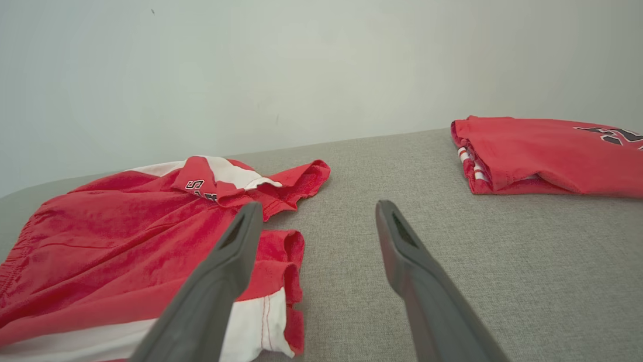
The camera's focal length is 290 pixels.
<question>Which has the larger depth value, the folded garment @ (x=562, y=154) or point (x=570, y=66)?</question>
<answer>point (x=570, y=66)</answer>
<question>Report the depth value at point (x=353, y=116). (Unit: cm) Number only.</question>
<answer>62.9</answer>
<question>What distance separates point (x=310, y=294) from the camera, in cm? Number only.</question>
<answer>20.2</answer>
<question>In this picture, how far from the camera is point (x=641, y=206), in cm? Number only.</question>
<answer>22.8</answer>
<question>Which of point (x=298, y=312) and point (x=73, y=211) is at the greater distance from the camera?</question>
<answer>point (x=73, y=211)</answer>
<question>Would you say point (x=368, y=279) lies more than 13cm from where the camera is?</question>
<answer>Yes</answer>
